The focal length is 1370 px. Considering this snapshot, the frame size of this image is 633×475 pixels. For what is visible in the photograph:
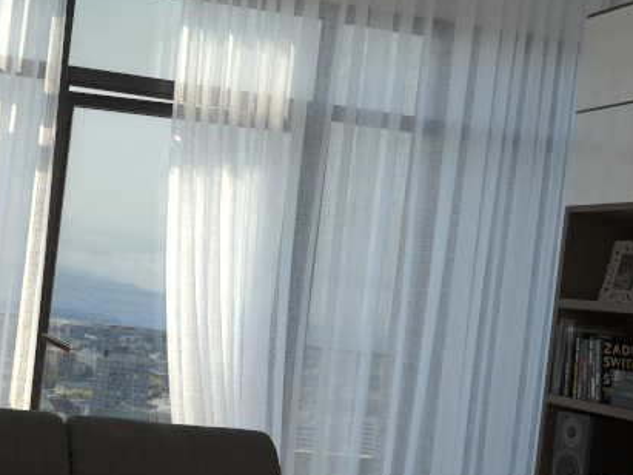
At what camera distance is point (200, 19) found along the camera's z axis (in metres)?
5.62

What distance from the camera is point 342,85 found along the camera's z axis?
5.91 metres

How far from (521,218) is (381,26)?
104 cm

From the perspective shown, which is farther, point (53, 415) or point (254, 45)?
point (254, 45)

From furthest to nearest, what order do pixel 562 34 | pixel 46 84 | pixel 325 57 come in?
pixel 562 34 > pixel 325 57 > pixel 46 84

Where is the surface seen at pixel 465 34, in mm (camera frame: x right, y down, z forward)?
(631, -868, 6047)

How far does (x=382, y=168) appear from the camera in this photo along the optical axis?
593cm

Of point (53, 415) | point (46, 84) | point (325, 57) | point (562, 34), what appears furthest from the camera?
point (562, 34)

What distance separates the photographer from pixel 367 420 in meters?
5.95

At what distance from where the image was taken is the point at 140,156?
19.7 ft

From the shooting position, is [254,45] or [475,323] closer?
[254,45]

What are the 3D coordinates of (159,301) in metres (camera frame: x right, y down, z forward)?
(-0.69, 0.28, 6.00)

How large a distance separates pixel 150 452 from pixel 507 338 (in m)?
2.52

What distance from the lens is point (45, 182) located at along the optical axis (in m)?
5.42

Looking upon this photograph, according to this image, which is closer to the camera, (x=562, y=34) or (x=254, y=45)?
(x=254, y=45)

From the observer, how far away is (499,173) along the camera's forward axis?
20.3 ft

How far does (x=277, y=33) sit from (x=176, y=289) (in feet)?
3.79

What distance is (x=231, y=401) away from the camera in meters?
5.54

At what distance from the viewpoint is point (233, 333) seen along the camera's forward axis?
18.4 feet

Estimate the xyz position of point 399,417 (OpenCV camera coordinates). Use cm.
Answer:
(36, 79, 604)

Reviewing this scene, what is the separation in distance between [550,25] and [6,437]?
340cm

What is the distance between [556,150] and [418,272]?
81 cm

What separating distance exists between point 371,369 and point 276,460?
1.92 metres
